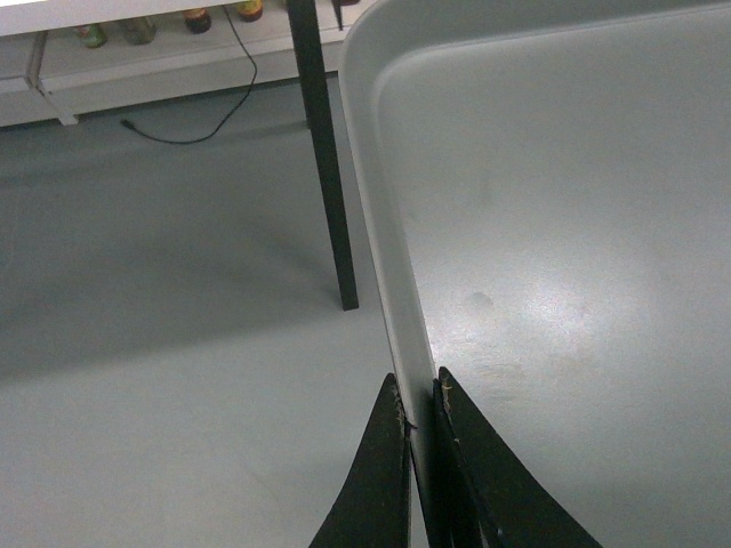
Tell me the distance between the surface at (x=627, y=361) and the surface at (x=692, y=264).
=> 3.2 cm.
How far is the surface at (x=35, y=47) located from the black table leg near (x=326, y=172)? If something is missing from the image, reply "can't see it".
=> 101.6 cm.
